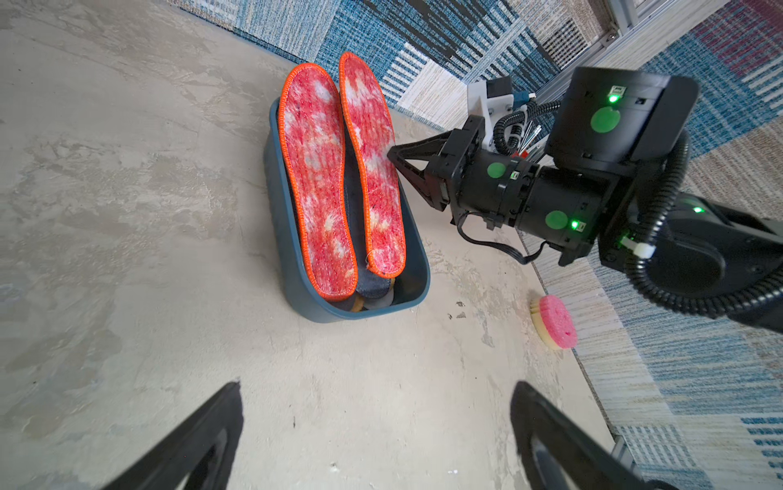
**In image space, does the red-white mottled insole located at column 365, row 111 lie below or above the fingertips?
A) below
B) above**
B

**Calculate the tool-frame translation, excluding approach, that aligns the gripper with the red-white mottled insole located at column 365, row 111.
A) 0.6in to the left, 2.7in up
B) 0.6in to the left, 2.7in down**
A

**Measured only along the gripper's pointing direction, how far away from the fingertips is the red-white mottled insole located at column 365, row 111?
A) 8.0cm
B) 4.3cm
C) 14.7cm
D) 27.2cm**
D

